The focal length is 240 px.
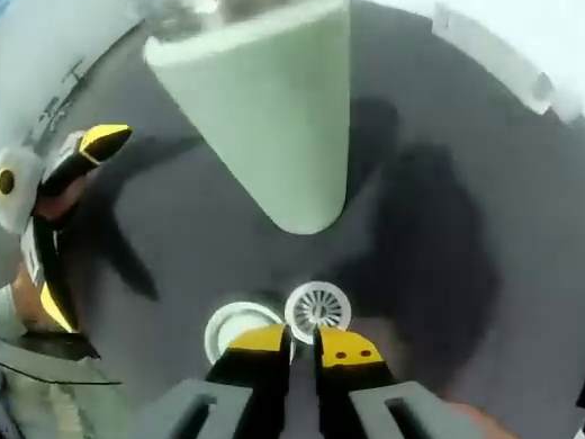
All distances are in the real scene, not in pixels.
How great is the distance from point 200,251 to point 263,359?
0.127m

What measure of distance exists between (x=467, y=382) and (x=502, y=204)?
151 millimetres

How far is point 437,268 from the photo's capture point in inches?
5.74

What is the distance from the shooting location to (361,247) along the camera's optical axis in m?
0.162

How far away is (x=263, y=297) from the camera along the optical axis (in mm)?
163

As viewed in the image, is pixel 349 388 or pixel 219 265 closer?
pixel 349 388

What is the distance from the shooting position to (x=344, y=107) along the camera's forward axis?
7.5 cm

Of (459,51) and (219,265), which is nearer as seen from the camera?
(219,265)

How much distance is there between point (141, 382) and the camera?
0.511ft

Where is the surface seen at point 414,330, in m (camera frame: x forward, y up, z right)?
(0.136, -0.078, 0.083)

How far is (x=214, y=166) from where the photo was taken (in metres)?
0.207

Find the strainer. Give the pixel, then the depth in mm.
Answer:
(318, 308), 146 mm

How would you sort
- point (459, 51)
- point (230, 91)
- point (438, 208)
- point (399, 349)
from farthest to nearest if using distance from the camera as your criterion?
point (459, 51) > point (438, 208) > point (399, 349) > point (230, 91)

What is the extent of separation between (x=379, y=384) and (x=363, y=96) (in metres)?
0.230

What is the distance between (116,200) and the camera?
22.4cm

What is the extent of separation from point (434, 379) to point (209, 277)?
0.190 m

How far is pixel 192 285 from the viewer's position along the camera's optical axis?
0.577 ft

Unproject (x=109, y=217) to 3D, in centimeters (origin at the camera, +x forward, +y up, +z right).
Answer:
(21.9, 0.1, -21.5)
